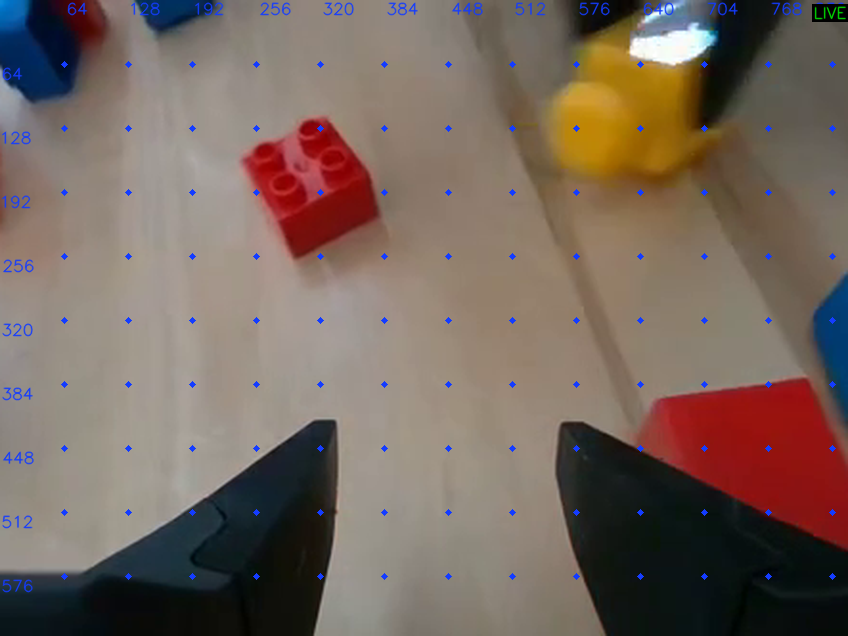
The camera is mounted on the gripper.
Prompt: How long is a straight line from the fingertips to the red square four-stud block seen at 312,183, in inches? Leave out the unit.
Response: 4.3

